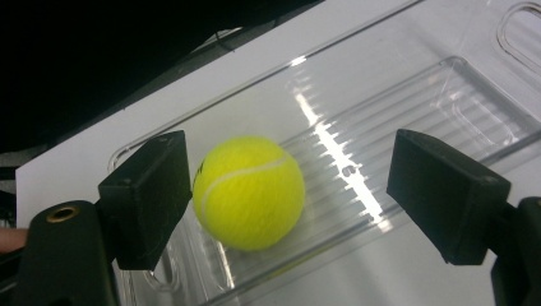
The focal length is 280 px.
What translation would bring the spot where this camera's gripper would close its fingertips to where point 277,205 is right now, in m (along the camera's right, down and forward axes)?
(-0.005, 0.019, 0.030)

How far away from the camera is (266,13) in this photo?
1.125 metres

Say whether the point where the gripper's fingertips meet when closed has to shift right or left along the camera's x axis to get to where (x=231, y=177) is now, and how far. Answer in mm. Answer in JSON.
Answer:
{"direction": "left", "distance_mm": 28}

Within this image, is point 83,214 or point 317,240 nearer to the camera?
point 83,214

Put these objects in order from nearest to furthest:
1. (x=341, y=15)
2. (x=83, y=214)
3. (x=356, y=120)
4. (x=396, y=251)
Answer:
(x=83, y=214), (x=396, y=251), (x=356, y=120), (x=341, y=15)

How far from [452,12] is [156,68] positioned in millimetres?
1111

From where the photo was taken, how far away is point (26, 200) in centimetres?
26.2

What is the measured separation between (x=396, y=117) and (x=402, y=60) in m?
0.060

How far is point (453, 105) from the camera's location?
0.673 feet

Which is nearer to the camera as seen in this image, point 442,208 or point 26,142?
point 442,208

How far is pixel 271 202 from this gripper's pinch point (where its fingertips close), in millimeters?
34

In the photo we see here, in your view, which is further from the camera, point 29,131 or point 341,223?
point 29,131

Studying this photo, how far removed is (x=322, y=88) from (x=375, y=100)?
4.6cm

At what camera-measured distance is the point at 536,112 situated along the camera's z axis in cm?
18.7

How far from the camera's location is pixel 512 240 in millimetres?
61

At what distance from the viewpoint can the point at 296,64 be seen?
0.261 metres

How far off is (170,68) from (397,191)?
123.7 centimetres

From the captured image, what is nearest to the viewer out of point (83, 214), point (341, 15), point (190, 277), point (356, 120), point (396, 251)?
point (83, 214)

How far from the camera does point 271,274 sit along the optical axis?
180mm

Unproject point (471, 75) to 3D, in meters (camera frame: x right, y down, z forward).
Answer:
(0.156, -0.060, 0.212)

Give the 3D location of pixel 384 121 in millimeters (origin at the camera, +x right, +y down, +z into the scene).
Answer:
(89, -25, 212)

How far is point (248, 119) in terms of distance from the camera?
0.245 metres

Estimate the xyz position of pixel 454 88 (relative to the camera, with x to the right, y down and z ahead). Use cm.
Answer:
(14.2, -5.0, 21.1)

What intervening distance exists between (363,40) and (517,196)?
0.563ft

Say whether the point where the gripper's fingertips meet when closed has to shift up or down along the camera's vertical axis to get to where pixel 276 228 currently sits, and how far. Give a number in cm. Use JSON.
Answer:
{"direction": "down", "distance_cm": 3.1}

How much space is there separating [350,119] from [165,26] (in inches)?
40.42

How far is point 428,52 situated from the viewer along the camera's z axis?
23.2 cm
